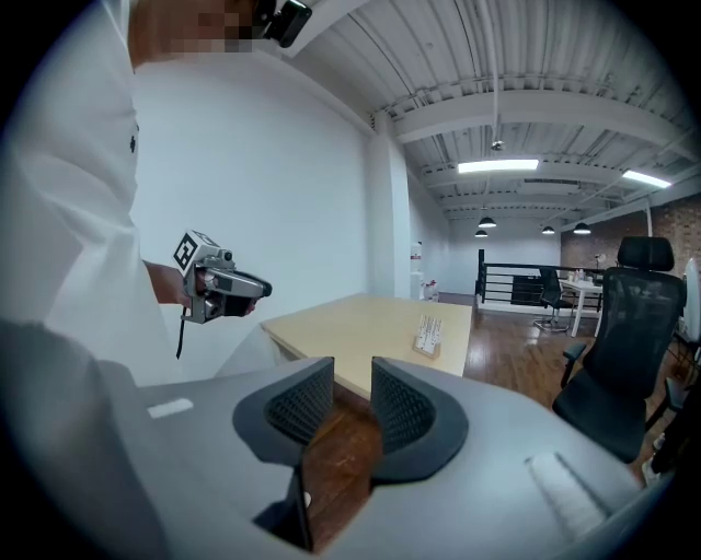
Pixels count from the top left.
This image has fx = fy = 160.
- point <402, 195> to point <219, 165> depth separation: 1.21m
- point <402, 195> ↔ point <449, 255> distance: 3.95m
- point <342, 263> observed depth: 1.47m
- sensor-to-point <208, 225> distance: 0.67m
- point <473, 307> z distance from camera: 3.09m
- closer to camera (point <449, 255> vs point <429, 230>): Point <429, 230>
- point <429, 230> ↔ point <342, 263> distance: 3.23m
